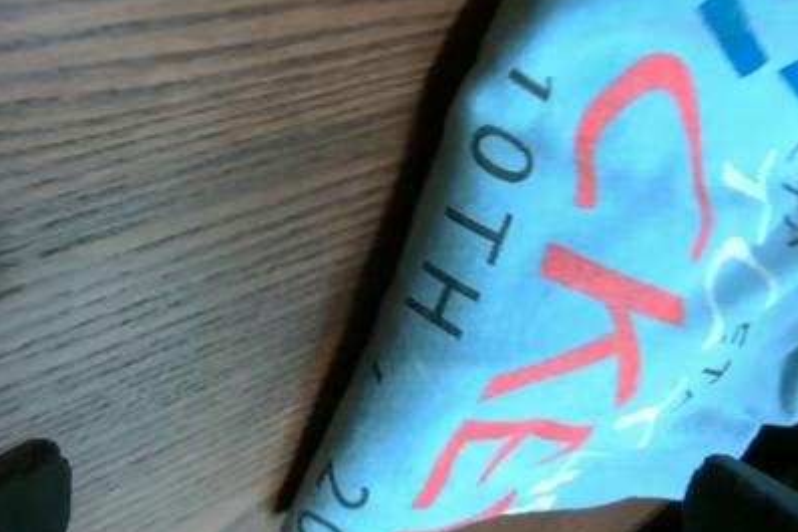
What move in the gripper's own frame would carry the fingertips to the blue cloth at (734, 93)?
=> 93 millimetres to the right, 33 millimetres up and 100 millimetres forward from the fingertips.
